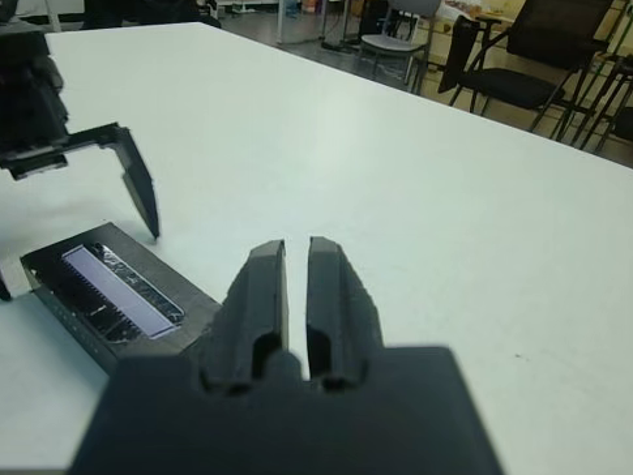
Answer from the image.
At what distance from the camera does pixel (x=334, y=84) appear? [cm] Return JSON.
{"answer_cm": 62.6}

Estimate the camera's range to pixel (x=345, y=110). [cm] Return JSON.
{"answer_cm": 53.5}

what depth is the box at (x=120, y=295) at
[cm] Return JSON.
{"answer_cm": 19.7}

What's the depth of pixel (x=231, y=260) in this frame? [cm] Return JSON.
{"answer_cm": 26.7}

Pixel (x=119, y=257) or pixel (x=166, y=58), which one's closer? Return JSON.
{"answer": "pixel (x=119, y=257)"}

how much further back is pixel (x=518, y=3) compared to pixel (x=323, y=157)
[cm] Return JSON.
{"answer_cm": 192.7}

